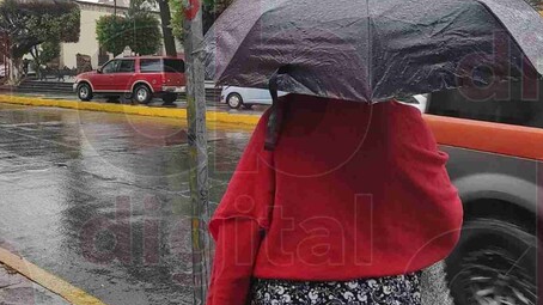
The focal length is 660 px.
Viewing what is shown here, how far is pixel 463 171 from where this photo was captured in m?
4.09

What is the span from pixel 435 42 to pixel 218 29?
684mm

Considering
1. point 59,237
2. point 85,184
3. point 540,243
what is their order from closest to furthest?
point 540,243
point 59,237
point 85,184

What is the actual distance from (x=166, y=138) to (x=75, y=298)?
30.0ft

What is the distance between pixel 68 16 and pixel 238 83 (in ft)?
104

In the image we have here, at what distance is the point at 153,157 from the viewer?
10.7m

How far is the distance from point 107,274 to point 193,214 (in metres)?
2.24

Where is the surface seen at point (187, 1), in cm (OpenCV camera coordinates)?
(-36, -65, 279)

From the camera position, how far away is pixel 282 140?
1.88m

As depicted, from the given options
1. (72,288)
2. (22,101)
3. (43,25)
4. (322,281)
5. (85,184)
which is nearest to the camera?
(322,281)

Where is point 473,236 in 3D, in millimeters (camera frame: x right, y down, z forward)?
(1186, 493, 3972)

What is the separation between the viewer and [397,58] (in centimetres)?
168

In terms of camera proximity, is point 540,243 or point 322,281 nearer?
point 322,281

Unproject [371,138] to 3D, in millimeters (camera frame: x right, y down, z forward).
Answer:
(282, -41, 1881)

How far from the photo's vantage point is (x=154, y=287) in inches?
188

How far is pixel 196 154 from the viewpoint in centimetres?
298

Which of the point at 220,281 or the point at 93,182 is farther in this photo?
the point at 93,182

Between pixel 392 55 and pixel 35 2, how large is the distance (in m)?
32.9

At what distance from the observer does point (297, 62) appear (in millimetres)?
1733

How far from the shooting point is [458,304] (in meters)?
4.03

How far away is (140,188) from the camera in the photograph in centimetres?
815

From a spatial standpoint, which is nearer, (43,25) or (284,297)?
(284,297)

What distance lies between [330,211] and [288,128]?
0.26 m
